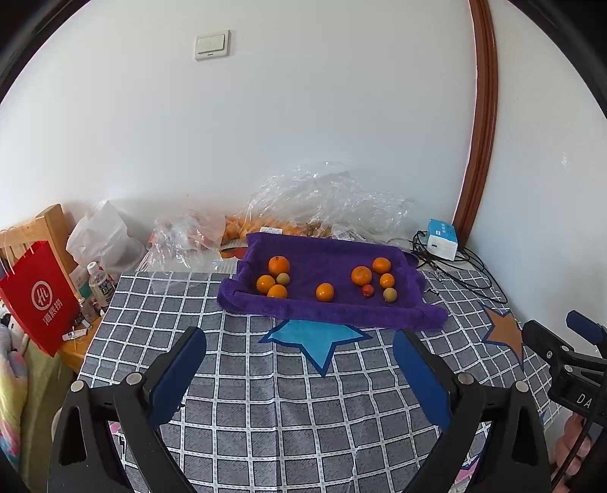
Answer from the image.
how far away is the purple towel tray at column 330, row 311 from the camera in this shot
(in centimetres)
36.3
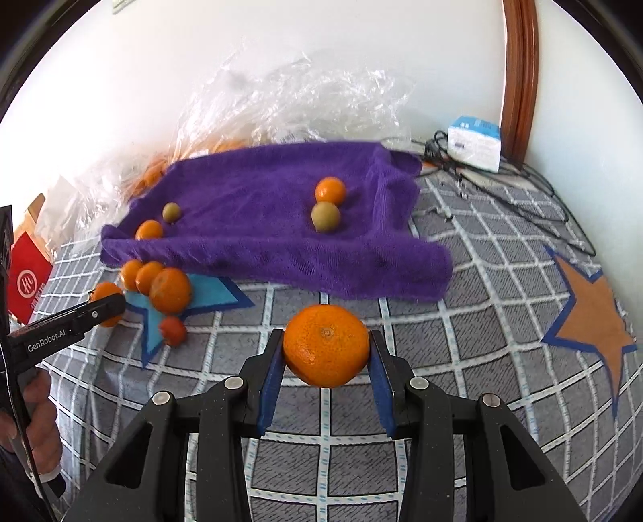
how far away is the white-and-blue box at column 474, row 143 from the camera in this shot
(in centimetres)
28.8
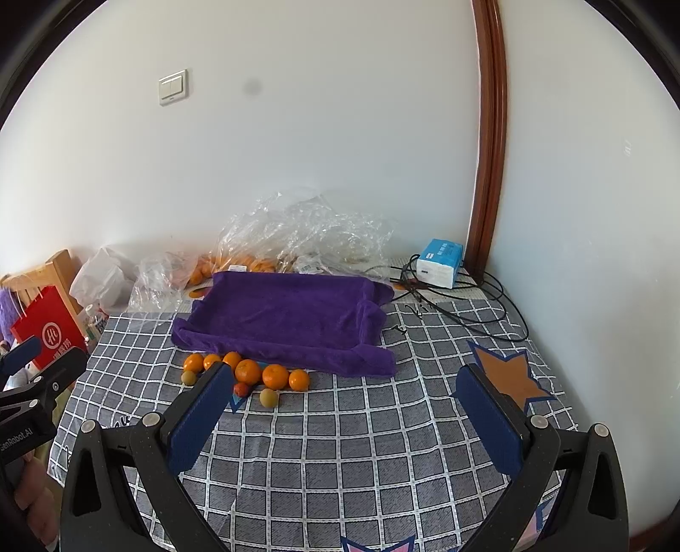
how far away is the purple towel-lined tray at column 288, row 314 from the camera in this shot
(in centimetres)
49.3
